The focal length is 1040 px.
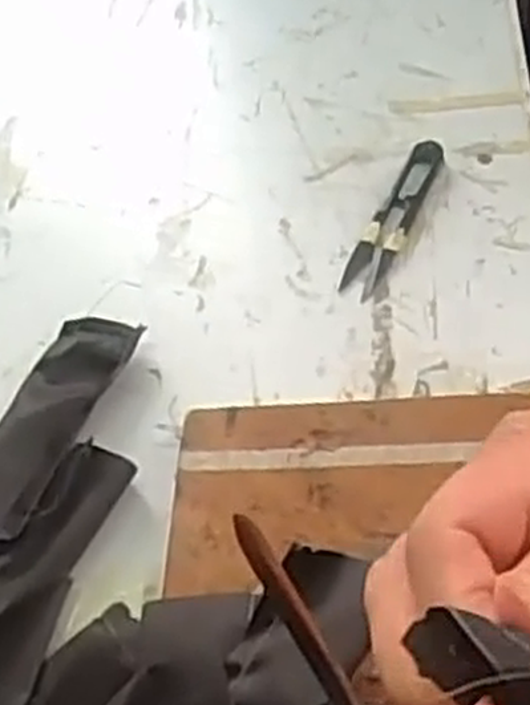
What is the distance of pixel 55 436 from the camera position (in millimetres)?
491

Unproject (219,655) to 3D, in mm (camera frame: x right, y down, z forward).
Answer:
(-15, 111, 410)

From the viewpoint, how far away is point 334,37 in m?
0.630

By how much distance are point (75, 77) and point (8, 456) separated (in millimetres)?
264

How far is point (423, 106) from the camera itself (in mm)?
584

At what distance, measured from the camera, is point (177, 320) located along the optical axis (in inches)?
20.83

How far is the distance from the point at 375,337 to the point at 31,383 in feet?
0.541

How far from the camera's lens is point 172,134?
613 millimetres

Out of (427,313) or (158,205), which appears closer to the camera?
(427,313)

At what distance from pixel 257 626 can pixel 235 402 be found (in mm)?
119

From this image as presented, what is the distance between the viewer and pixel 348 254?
1.752 ft

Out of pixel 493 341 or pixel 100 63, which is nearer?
pixel 493 341

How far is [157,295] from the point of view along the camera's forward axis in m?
0.538

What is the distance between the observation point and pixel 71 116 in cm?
62.5

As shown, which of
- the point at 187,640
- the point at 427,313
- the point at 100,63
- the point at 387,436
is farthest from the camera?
the point at 100,63

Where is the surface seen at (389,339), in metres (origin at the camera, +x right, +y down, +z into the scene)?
(0.061, -0.007, 0.506)

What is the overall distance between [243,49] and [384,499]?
0.317 m

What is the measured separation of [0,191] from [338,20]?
0.228 meters

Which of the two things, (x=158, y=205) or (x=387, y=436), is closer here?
(x=387, y=436)

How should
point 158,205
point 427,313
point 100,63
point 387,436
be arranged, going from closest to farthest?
point 387,436
point 427,313
point 158,205
point 100,63

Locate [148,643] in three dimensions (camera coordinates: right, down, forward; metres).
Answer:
(-0.042, 0.108, 0.419)

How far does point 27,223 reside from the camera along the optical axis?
23.03 inches

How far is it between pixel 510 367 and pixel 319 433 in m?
0.096
